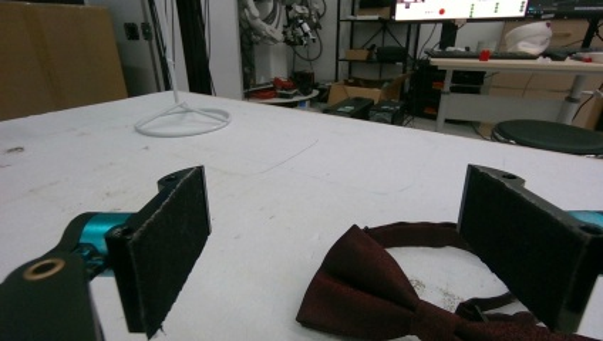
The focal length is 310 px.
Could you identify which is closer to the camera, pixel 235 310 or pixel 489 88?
pixel 235 310

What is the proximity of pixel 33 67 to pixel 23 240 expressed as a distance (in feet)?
5.80

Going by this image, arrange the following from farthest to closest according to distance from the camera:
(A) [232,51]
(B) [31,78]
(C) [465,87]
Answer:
(A) [232,51] → (C) [465,87] → (B) [31,78]

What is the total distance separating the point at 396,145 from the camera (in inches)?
14.75

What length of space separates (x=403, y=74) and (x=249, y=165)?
271.2 cm

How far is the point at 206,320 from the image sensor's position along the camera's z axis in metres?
0.15

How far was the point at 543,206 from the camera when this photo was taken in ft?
0.24

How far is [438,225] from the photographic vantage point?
20.4 cm

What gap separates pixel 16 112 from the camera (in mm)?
1475

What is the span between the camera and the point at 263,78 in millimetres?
3343

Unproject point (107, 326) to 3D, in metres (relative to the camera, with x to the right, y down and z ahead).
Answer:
(-0.096, 0.078, 0.152)

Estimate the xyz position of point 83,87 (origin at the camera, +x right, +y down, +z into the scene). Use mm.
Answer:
(-1188, -450, 1669)

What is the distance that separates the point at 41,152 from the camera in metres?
0.36

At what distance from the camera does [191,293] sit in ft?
0.56

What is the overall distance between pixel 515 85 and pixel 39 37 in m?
2.56

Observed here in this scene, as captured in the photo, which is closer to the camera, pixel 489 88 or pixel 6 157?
pixel 6 157

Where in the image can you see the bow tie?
[370, 291]

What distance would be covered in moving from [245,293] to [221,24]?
264.5cm
